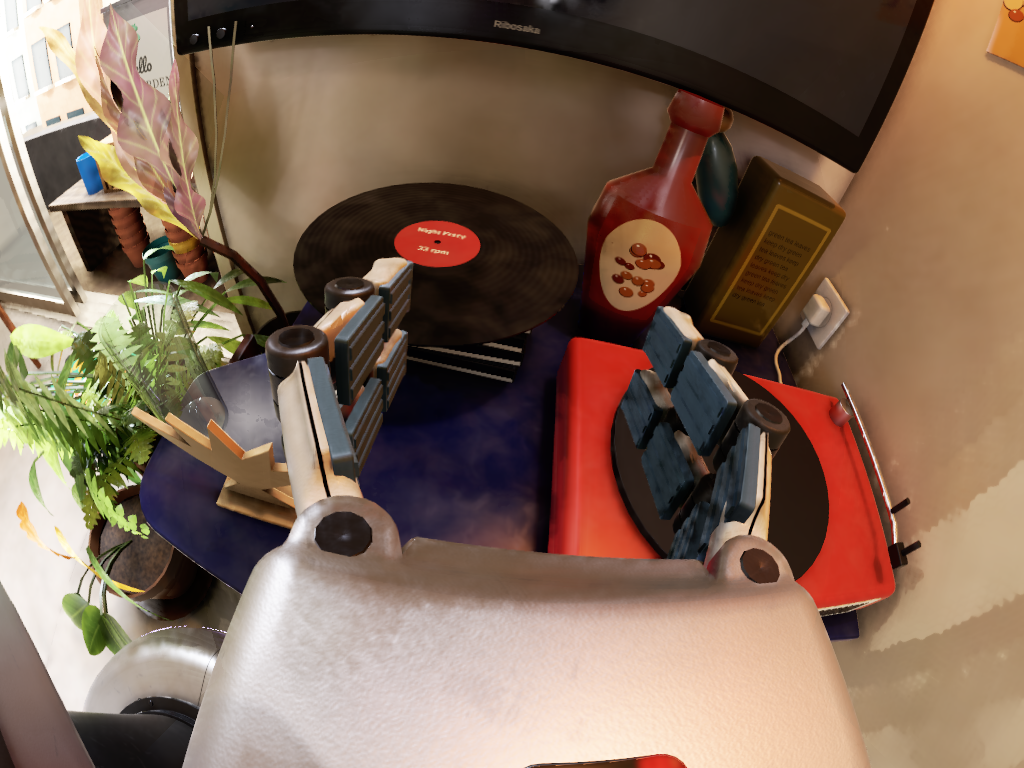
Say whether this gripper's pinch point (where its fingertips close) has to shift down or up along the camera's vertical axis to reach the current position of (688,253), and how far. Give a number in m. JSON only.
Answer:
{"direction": "up", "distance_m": 0.128}

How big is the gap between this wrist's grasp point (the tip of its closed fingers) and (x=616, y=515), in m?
0.214

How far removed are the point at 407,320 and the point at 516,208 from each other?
243 mm

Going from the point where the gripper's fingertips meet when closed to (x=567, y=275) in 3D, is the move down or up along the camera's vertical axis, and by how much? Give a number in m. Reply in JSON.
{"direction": "up", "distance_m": 0.100}

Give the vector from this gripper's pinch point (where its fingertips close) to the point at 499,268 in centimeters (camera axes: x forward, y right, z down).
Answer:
(26.0, -1.8, -10.4)

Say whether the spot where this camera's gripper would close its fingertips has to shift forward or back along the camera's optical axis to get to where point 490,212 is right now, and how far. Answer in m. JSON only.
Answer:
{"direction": "forward", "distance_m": 0.330}

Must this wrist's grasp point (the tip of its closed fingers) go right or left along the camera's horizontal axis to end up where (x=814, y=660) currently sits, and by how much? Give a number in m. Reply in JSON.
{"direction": "right", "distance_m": 0.036}

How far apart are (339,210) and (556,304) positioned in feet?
0.911

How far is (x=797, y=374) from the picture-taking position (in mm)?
594

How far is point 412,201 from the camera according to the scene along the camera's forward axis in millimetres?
471

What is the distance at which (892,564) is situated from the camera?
0.280m

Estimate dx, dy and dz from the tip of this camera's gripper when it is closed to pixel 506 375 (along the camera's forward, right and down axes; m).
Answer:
(0.319, -0.012, 0.000)

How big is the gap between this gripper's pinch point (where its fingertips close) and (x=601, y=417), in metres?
0.240

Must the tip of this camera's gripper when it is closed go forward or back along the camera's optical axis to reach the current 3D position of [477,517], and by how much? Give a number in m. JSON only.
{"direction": "forward", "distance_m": 0.224}

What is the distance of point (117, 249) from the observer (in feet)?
3.833

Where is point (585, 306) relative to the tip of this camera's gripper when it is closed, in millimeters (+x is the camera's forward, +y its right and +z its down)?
(375, 87, -87)

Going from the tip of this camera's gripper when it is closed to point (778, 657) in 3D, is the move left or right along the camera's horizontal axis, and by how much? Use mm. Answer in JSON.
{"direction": "right", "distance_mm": 29}

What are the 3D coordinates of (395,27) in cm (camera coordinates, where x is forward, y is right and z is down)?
(30.7, -11.5, -35.3)

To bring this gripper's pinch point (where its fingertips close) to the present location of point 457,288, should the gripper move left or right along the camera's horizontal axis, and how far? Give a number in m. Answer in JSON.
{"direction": "left", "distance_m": 0.055}

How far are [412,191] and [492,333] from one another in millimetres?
267
